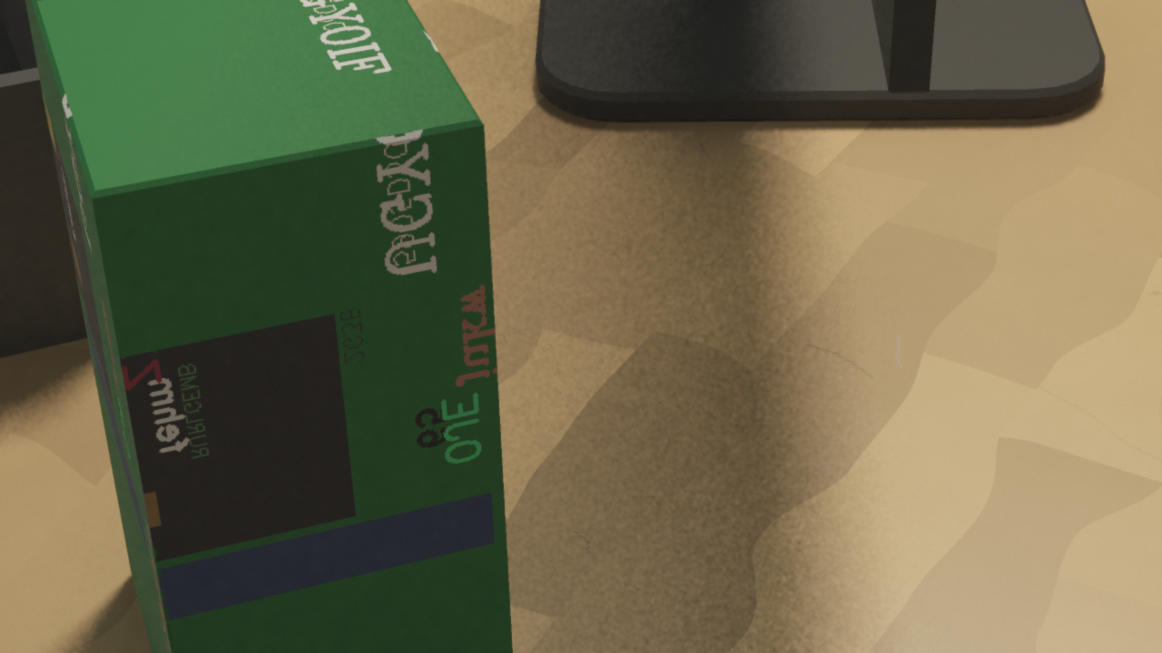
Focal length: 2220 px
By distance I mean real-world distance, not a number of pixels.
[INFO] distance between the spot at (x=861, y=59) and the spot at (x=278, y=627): 32.8 centimeters
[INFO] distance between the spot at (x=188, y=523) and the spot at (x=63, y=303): 20.1 centimeters
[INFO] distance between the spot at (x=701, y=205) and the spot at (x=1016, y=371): 10.9 centimeters
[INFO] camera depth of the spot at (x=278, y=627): 39.1 centimeters
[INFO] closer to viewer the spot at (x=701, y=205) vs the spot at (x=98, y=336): The spot at (x=98, y=336)
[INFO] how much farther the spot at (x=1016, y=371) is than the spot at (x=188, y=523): 17.4 centimeters
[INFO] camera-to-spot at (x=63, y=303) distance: 55.8 centimeters
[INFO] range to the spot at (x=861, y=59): 65.8 centimeters
